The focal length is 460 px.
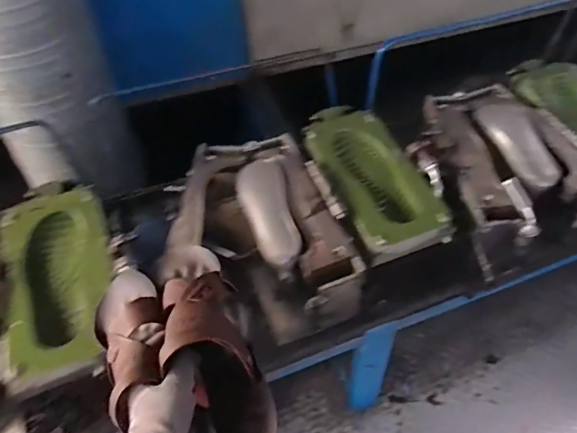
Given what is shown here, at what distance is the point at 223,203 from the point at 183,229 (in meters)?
0.267

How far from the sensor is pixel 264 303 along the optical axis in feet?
3.003

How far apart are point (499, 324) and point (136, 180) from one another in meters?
1.271

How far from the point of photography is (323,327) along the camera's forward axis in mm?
859

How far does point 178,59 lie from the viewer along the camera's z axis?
1339 millimetres

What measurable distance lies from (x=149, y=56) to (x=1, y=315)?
2.561ft

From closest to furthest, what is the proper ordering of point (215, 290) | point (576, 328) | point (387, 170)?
point (215, 290)
point (387, 170)
point (576, 328)

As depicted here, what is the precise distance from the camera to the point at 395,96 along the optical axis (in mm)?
1370

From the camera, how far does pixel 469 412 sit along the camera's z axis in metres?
1.398

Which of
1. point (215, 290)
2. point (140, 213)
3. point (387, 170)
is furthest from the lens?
point (140, 213)

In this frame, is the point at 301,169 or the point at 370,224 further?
the point at 301,169

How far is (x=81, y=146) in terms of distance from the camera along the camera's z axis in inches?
41.79

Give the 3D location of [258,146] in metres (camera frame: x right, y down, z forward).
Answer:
(-0.064, -0.153, 1.008)

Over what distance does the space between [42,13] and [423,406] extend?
1.441 m

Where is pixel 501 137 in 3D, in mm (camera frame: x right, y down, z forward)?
(459, -171, 949)

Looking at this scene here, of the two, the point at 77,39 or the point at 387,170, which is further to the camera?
the point at 77,39

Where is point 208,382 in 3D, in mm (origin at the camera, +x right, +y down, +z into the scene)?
(-98, 205, 573)

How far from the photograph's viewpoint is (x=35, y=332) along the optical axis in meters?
0.736

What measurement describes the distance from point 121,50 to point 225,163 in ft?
1.583

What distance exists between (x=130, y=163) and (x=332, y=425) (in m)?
0.979

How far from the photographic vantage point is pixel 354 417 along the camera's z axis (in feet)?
4.527

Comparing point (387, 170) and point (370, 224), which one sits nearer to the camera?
point (370, 224)

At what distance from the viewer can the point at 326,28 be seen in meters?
1.569
